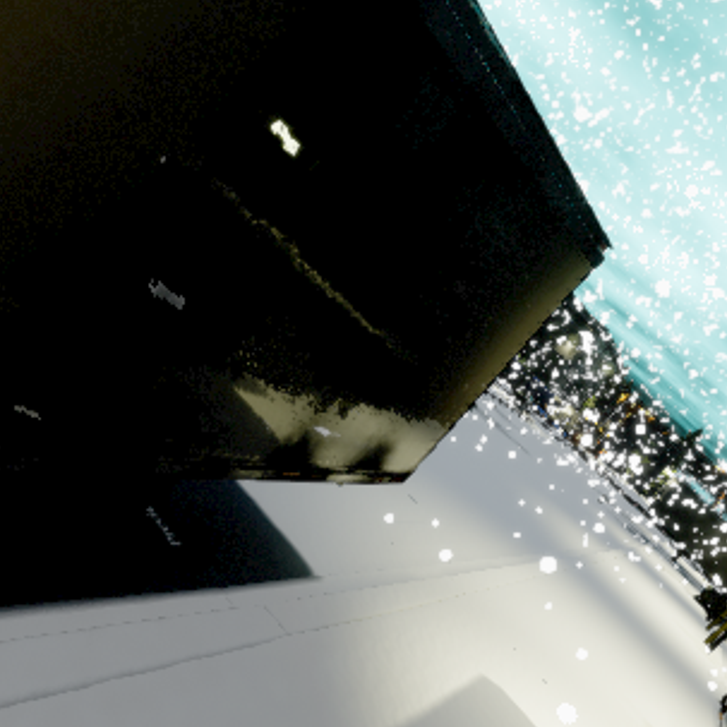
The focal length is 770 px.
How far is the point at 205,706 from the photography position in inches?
172

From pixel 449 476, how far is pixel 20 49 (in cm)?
1695

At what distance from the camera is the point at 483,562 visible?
13.5 m

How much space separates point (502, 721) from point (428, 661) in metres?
1.04

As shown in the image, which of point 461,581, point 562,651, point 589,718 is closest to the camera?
point 589,718

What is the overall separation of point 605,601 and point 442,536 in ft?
24.3

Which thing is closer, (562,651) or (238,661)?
(238,661)

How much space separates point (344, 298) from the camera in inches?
182

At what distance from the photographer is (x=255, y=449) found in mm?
5060

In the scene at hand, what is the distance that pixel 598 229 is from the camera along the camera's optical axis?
6710 millimetres

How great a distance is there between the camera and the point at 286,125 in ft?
11.3

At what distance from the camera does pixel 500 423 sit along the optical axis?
144 ft

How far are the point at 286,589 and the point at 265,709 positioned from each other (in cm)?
223

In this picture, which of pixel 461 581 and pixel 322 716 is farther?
pixel 461 581

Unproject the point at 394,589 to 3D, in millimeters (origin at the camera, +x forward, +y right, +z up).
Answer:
(8364, 354, -2590)

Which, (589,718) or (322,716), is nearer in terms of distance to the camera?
(322,716)

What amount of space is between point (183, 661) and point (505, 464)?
2562 centimetres

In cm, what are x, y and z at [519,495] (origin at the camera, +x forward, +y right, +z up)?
(2498, 511, -451)

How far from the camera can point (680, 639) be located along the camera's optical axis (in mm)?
22389

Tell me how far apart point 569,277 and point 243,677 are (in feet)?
14.1

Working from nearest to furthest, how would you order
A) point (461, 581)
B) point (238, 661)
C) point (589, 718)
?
1. point (238, 661)
2. point (589, 718)
3. point (461, 581)

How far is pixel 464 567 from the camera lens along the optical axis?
1224 cm

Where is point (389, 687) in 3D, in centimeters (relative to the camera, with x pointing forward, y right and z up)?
(631, 24, -286)
